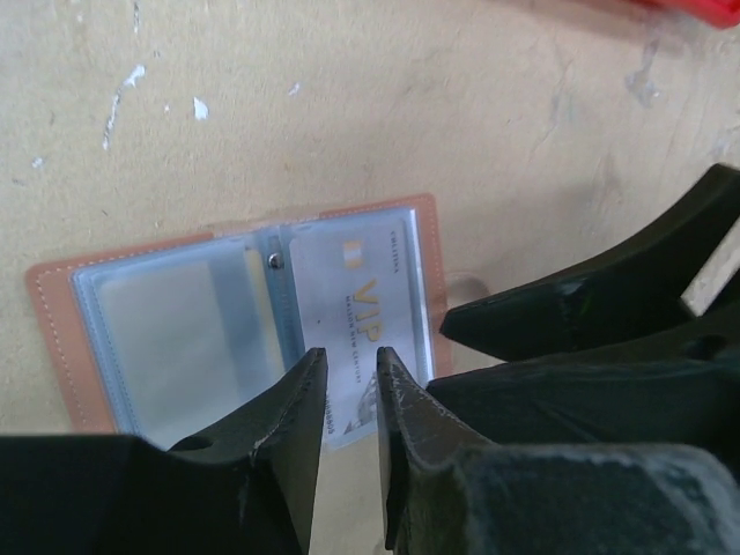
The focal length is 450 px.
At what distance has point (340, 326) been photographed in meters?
0.18

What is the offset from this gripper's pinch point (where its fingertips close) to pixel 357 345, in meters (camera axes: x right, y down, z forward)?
(0.001, 0.002, 0.042)

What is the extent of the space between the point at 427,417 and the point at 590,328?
11.7 centimetres

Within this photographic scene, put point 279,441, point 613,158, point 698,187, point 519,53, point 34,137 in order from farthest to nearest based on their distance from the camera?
point 613,158, point 519,53, point 698,187, point 34,137, point 279,441

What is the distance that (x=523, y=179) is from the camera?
243mm

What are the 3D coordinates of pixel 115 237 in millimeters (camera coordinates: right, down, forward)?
(-89, -15, 152)

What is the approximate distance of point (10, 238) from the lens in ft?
0.45

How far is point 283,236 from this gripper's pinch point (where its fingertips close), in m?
0.05

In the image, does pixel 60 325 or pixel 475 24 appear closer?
pixel 60 325

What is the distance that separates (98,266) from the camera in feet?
0.49

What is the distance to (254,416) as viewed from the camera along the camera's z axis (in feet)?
0.28

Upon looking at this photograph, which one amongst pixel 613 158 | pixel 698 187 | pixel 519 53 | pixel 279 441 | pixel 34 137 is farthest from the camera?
pixel 613 158

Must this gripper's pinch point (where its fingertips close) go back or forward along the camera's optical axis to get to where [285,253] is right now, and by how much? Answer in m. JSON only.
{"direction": "forward", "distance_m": 0.020}

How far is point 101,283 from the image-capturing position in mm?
144

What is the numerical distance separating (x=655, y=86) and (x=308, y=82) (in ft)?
0.80

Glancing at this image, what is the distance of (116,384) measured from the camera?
15.8cm

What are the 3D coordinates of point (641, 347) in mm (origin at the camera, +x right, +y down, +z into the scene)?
(71, 18, 119)

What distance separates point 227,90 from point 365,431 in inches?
5.86

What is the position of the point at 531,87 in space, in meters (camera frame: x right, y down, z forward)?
(0.082, -0.103, 0.237)

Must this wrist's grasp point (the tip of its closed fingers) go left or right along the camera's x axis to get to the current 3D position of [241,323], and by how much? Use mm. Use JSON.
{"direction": "left", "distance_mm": 41}

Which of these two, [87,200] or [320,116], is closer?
[87,200]

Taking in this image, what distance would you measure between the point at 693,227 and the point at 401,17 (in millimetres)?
143

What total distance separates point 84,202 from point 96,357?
5.3cm

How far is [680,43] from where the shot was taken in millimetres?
298

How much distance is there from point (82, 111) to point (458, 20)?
0.533 ft

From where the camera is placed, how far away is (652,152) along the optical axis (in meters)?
0.30

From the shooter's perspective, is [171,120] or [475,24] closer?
[171,120]
